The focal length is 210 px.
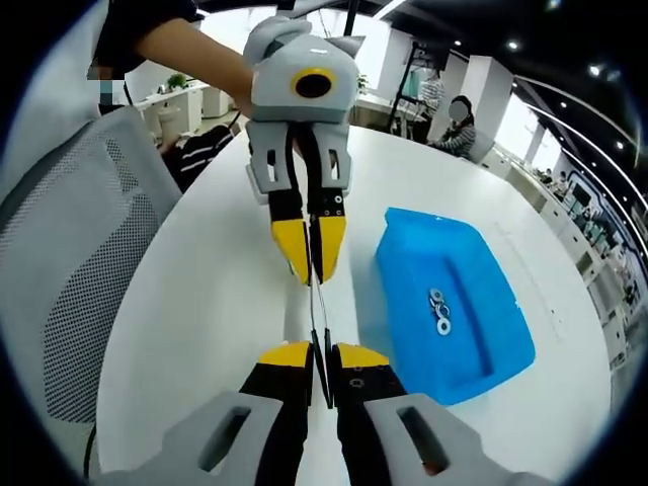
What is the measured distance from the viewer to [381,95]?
3341 mm

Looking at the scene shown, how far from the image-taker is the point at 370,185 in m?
0.327

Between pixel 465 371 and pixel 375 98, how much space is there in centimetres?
290.3

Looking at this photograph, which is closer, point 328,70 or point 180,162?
point 328,70

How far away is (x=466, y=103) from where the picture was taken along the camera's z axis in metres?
1.224

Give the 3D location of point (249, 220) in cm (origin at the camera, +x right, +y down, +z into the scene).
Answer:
(-8.3, -3.0, 22.3)

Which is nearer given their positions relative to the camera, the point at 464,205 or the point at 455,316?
the point at 455,316

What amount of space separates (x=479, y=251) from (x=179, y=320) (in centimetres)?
29.2

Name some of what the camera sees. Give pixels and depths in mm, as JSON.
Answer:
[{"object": "tweezers", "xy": [319, 320], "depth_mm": 157}]

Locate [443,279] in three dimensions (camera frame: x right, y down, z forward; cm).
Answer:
(13.0, 3.6, 20.7)

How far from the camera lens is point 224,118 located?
3.034 metres

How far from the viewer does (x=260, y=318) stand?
0.491 ft

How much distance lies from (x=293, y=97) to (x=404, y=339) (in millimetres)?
187

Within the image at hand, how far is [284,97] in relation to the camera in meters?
0.116

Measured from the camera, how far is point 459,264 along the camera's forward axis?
0.714 ft

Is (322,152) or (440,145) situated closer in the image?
(322,152)

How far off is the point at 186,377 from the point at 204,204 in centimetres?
19.7

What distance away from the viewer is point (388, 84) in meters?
3.143
